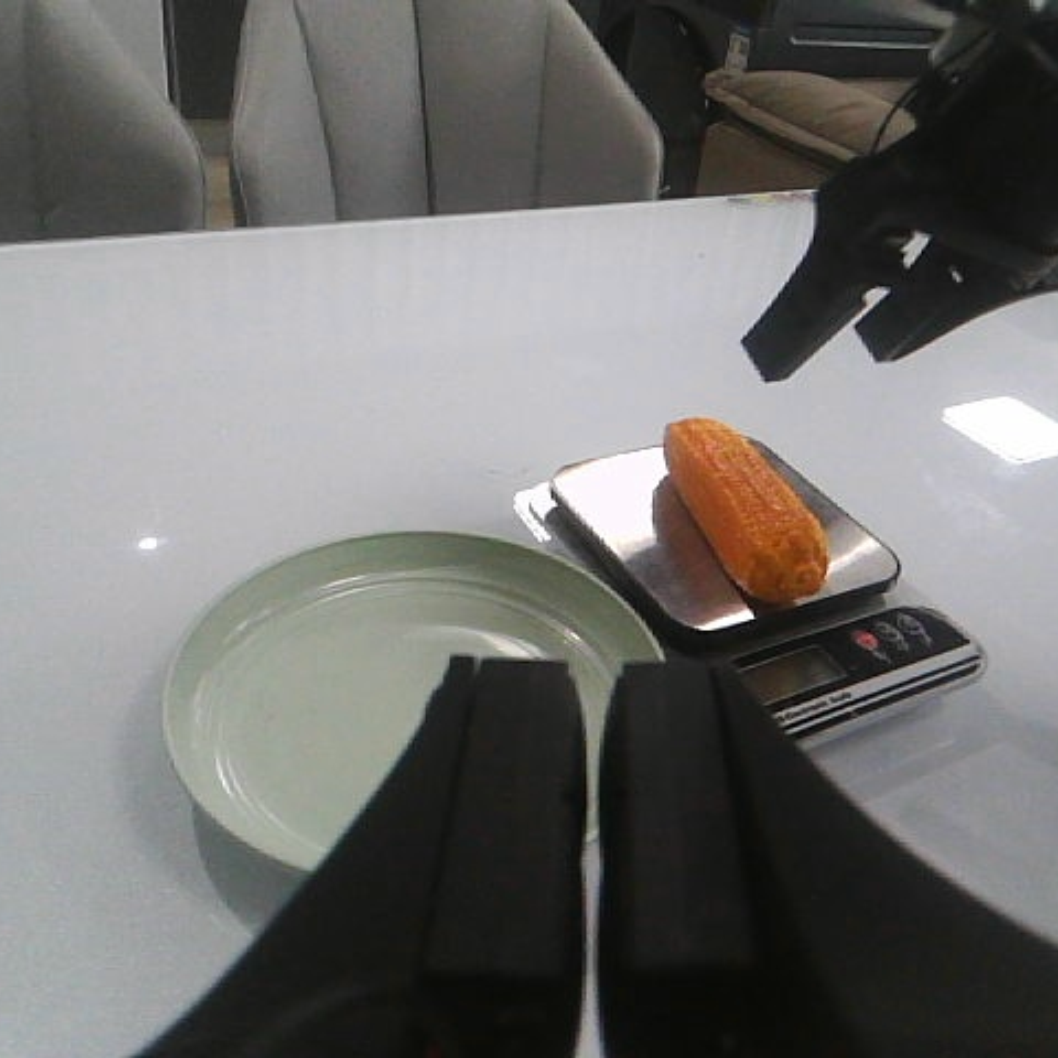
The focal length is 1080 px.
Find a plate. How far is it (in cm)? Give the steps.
Location: (303, 682)
Edge pixels: (171, 750), (634, 614)
Size in the image = sqrt((634 - 171)**2 + (750 - 614)**2) = 483 px
Physical size ~ 19.5 cm
Distance from the camera = focal length * physical size / size in the image = 1080 * 19.5 / 483 = 43.6 cm
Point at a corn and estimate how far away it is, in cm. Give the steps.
Location: (763, 534)
Edge pixels: (703, 533), (784, 479)
Size in the image = sqrt((784 - 703)**2 + (533 - 479)**2) = 97 px
Physical size ~ 4.6 cm
Distance from the camera = focal length * physical size / size in the image = 1080 * 4.6 / 97 = 51.2 cm
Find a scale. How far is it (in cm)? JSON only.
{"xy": [843, 660], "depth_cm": 48.4}
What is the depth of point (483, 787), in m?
0.090
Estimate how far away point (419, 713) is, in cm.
44.1
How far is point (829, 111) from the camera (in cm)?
181.2
